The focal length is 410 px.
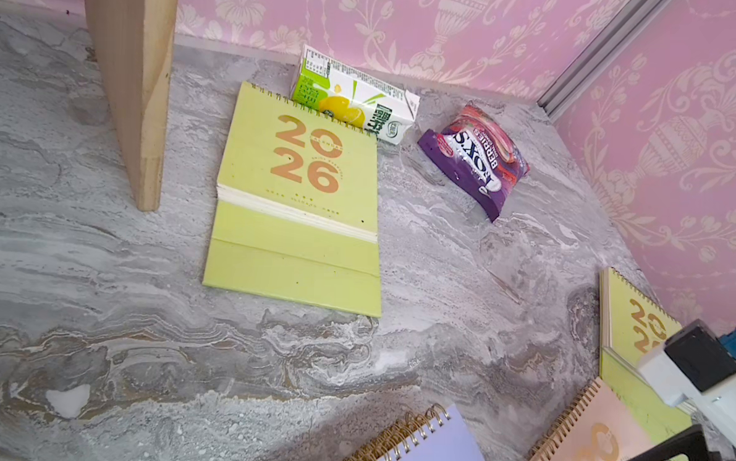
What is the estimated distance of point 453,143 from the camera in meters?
0.52

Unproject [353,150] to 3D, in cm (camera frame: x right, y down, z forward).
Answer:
(-1.4, -7.8, 46.0)

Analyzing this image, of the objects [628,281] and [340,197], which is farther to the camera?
[628,281]

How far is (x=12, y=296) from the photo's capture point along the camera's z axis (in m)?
0.27

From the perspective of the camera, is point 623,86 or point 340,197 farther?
point 623,86

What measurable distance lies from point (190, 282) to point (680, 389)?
1.119ft

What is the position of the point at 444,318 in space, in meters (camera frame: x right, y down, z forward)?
(0.078, 0.084, 0.409)

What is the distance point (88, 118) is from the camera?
357mm

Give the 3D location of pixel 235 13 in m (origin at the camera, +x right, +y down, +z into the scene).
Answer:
(-0.142, -0.217, 0.486)

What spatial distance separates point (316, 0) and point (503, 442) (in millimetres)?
486

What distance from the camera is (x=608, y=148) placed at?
2.477 ft

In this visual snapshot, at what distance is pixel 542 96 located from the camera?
82.6cm

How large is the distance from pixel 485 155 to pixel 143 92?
15.54 inches

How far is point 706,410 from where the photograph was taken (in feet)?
0.76

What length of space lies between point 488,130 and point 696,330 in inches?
14.29

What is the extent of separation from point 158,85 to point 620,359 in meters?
0.53

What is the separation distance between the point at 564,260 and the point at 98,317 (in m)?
0.53

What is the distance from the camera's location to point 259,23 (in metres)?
0.51

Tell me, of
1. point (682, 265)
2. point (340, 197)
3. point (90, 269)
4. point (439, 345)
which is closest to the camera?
point (90, 269)

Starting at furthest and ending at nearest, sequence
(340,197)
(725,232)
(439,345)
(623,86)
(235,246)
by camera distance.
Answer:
(623,86), (725,232), (340,197), (439,345), (235,246)

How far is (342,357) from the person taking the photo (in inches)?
13.31

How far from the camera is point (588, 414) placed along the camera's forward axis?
40.3 cm

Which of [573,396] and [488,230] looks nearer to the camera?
[573,396]
